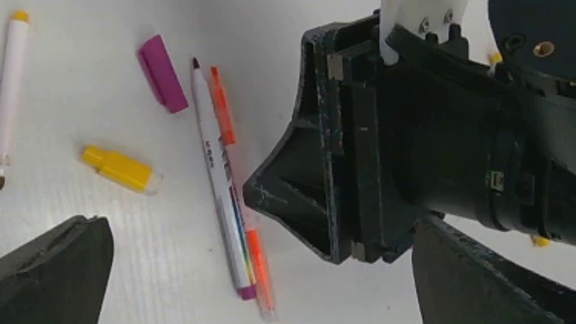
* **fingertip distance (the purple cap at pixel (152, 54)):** 19.3 cm
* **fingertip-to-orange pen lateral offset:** left by 0.3 cm
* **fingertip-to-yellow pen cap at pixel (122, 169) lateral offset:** left by 6.9 cm
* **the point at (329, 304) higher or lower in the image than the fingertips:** lower
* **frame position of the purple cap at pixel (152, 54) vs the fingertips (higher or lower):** higher
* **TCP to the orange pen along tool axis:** 9.4 cm
